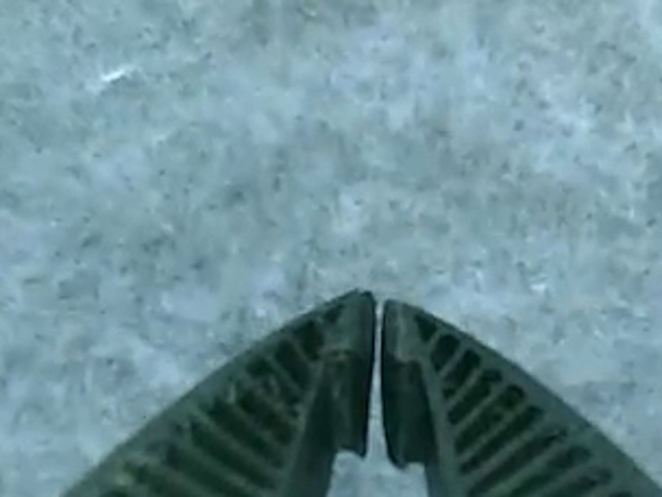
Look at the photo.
Out of the spot at x=430, y=101 and the spot at x=454, y=399, the one further from the camera is the spot at x=430, y=101.
The spot at x=203, y=432 has a depth from the camera of 102 millimeters.
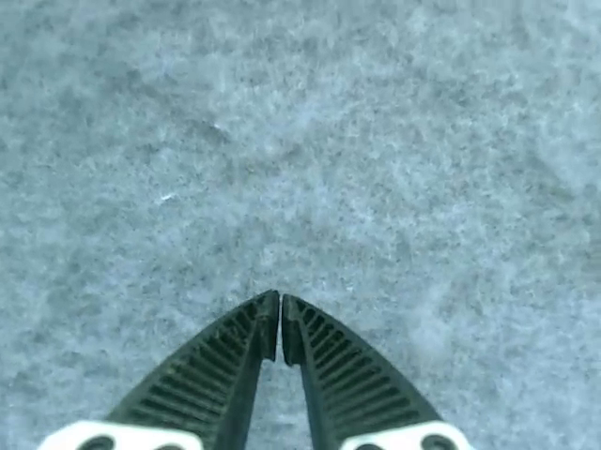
Out of the spot at x=180, y=414 and the spot at x=71, y=144, the one further from the camera is the spot at x=71, y=144.
The spot at x=260, y=202 has a depth from the camera of 140 millimeters.
